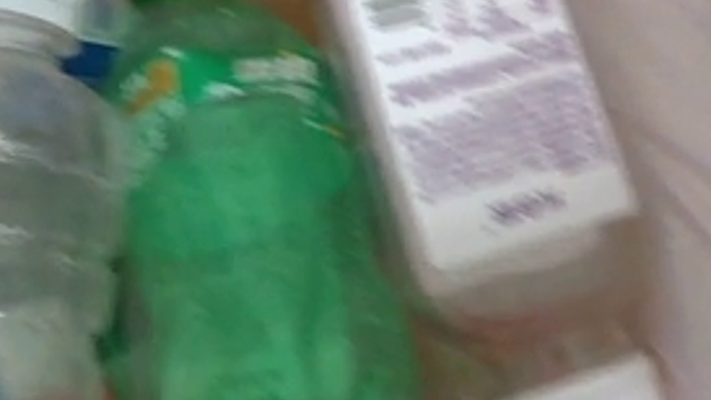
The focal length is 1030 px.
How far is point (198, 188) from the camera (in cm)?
24.3
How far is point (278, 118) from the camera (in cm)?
25.5
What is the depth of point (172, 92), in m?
0.254
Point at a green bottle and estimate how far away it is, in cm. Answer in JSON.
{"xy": [242, 245], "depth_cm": 23.7}
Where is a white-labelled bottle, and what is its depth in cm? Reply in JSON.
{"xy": [476, 89], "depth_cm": 25.1}
